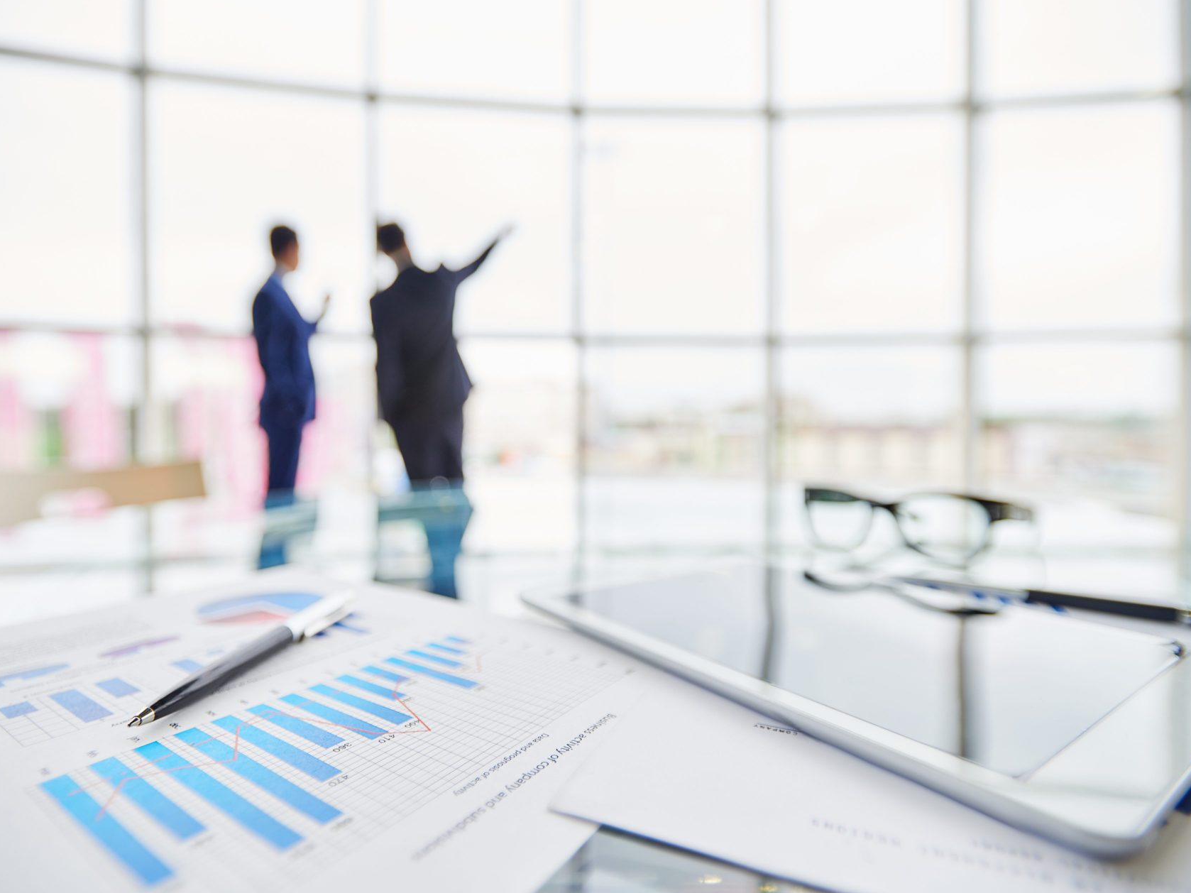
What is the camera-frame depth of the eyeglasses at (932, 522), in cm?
85.1
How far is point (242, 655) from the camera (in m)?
0.36
